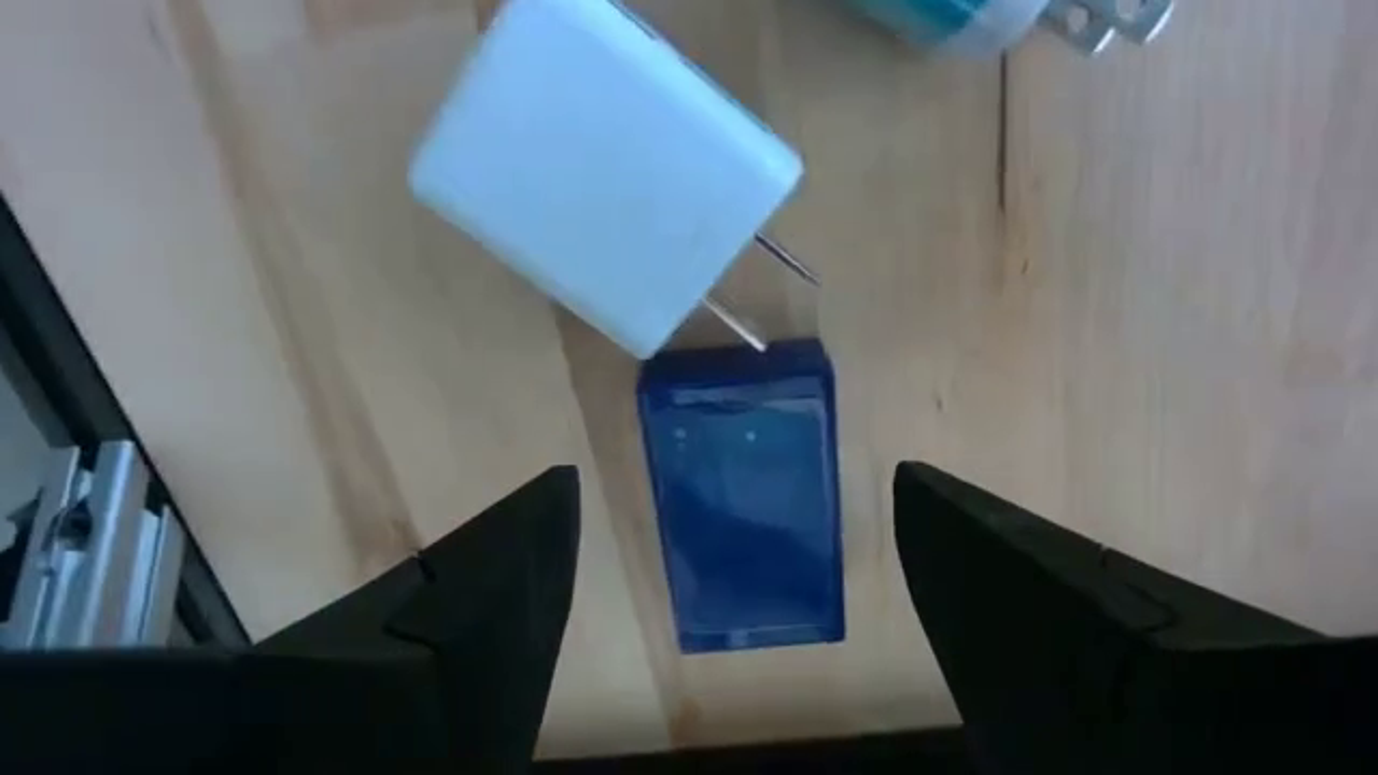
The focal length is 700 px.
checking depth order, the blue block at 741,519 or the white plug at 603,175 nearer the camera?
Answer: white plug
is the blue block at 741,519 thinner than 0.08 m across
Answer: yes
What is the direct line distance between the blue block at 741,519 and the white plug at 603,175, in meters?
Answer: 0.070
